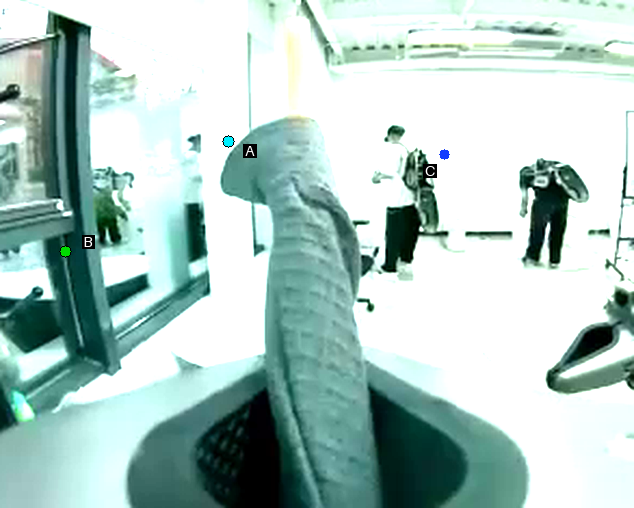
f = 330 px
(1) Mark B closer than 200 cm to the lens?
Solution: yes
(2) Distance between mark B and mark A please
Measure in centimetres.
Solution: 97 cm
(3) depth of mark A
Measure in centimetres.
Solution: 165 cm
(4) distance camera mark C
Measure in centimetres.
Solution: 411 cm
